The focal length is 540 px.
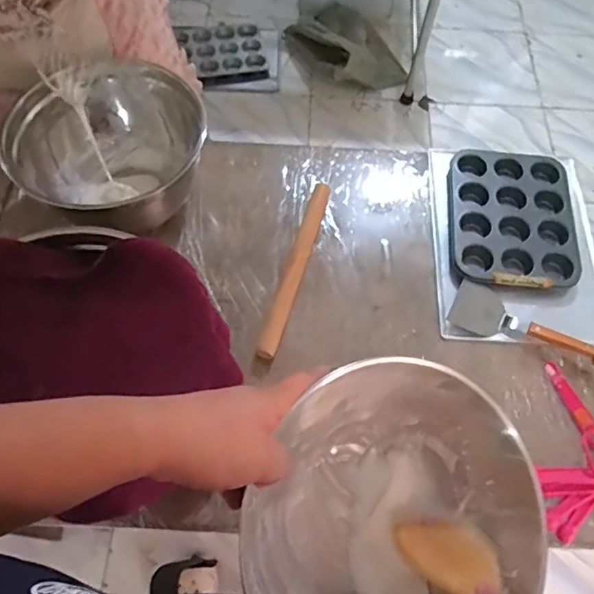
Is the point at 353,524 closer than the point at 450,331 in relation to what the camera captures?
Yes

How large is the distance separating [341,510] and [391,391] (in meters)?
0.113

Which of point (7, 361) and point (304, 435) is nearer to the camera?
point (304, 435)

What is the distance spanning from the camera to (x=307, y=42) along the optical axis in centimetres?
185.2

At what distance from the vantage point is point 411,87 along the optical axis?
1780 millimetres

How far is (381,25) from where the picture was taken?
6.301ft

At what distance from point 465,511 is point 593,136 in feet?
5.463

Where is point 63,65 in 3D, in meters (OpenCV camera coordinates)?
(-0.341, -0.337, 0.809)

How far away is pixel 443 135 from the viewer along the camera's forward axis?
5.709ft

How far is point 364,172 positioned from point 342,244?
149 millimetres

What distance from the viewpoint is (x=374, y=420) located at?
47.0 centimetres

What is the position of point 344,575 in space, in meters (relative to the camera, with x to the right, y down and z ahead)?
(0.039, 0.228, 0.442)

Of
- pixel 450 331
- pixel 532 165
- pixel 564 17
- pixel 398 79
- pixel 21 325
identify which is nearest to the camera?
pixel 21 325

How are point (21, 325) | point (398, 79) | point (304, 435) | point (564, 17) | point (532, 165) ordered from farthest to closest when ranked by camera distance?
point (564, 17) → point (398, 79) → point (532, 165) → point (21, 325) → point (304, 435)

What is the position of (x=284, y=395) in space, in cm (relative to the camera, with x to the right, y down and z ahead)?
(-0.8, 6.4, 35.3)

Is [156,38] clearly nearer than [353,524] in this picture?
No

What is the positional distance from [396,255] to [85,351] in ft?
1.514

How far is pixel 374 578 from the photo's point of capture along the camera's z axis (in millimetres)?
445

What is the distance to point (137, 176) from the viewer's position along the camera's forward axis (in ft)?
2.866

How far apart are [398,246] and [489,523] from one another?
0.477 m

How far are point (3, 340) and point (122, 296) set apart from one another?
15.1 centimetres

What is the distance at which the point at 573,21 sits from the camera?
6.480 feet

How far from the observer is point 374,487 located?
1.548 feet
